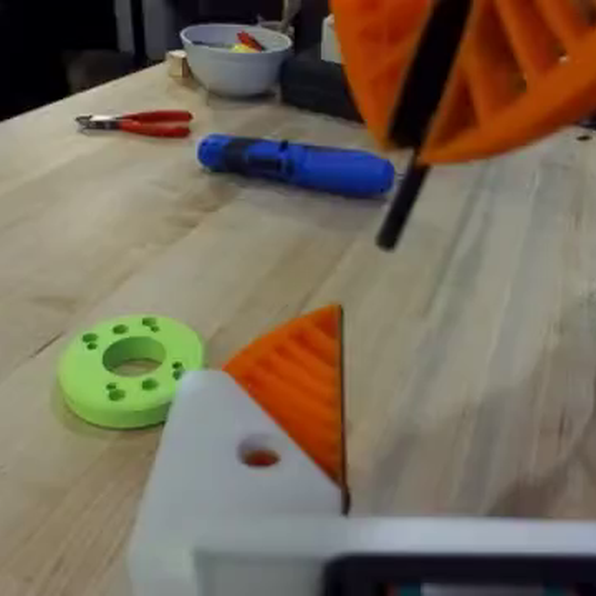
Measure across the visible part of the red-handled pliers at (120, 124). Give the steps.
True size: about 12.1 cm
Edges: (78, 124), (184, 124)
Apparent size = 184 - 78 = 106 px
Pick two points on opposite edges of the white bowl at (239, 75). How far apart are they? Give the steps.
True size: about 12.2 cm
Edges: (189, 59), (282, 59)
Apparent size = 282 - 189 = 93 px
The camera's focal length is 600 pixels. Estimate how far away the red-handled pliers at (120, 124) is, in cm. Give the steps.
Depth = focal length * true size / apparent size = 600 * 12.1 / 106 = 68.5 cm
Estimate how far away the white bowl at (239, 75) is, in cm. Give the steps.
Depth = focal length * true size / apparent size = 600 * 12.2 / 93 = 78.7 cm
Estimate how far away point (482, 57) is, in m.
0.103
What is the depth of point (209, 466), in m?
0.129
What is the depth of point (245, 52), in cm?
84.6
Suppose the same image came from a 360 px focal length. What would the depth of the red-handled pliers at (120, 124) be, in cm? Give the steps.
Depth = focal length * true size / apparent size = 360 * 12.1 / 106 = 41.1 cm
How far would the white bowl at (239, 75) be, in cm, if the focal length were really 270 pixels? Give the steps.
Depth = focal length * true size / apparent size = 270 * 12.2 / 93 = 35.4 cm
